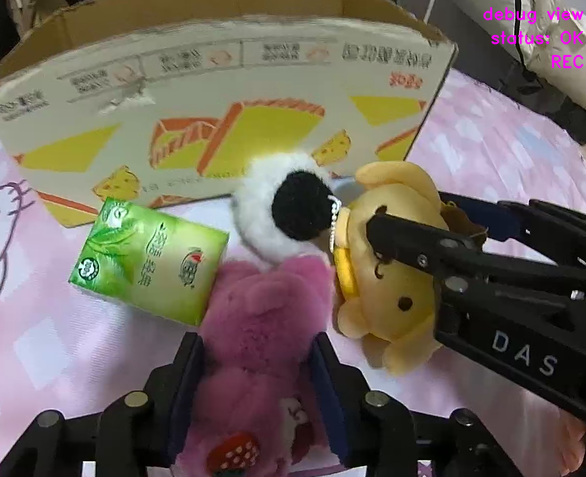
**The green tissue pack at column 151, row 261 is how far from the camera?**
Approximately 14 cm.

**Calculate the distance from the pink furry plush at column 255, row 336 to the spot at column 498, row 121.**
Approximately 42 cm.

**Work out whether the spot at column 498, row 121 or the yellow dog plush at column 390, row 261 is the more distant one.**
The spot at column 498, row 121.

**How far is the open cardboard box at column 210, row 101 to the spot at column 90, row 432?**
Approximately 13 cm.

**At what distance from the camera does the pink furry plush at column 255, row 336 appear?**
Approximately 11 cm.

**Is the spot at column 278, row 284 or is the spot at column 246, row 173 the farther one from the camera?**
The spot at column 246, row 173.

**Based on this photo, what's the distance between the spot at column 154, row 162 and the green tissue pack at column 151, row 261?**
Approximately 5 cm.

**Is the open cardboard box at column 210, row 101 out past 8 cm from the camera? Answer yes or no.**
Yes.

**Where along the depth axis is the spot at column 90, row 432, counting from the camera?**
Approximately 6 cm.

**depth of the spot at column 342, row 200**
Approximately 21 cm.

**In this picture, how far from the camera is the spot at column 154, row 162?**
Approximately 14 cm.

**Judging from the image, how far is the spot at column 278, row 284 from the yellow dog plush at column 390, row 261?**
Approximately 6 cm.

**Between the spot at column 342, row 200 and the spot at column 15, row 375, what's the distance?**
Approximately 24 cm.

